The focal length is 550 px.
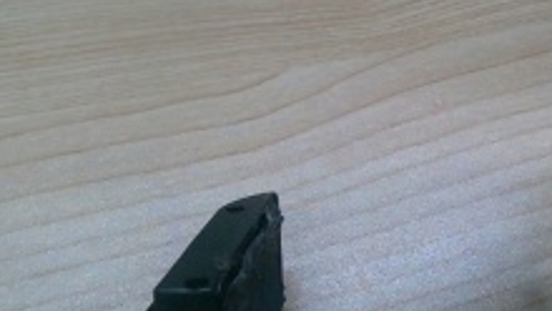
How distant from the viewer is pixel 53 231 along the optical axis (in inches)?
4.76

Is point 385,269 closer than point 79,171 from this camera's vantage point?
Yes

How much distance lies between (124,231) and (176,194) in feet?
0.043

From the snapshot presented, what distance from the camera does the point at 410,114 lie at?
0.132 m

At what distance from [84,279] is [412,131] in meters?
0.078

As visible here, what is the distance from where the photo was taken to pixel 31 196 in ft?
0.415

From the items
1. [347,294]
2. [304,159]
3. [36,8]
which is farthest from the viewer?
[36,8]

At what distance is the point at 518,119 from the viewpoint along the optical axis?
0.128 metres

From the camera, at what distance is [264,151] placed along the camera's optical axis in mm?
129

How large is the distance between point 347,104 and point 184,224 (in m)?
0.048

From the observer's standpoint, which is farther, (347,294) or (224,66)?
(224,66)

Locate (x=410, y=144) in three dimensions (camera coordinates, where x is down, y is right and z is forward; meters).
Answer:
(-0.003, 0.032, 0.126)

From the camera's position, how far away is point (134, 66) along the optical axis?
148 mm

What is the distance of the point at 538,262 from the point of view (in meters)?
0.105

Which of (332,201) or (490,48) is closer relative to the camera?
(332,201)

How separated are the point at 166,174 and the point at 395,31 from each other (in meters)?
0.072

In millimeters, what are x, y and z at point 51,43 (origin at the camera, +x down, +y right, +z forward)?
(-28, -56, 155)

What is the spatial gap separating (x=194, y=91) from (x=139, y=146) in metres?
0.020

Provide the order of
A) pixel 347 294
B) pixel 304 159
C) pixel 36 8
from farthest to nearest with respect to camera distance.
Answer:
1. pixel 36 8
2. pixel 304 159
3. pixel 347 294

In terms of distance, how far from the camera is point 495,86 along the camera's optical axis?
13.5 centimetres

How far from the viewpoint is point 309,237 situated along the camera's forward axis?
11.4 cm

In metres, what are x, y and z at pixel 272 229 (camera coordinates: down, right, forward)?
(0.012, 0.000, 0.089)
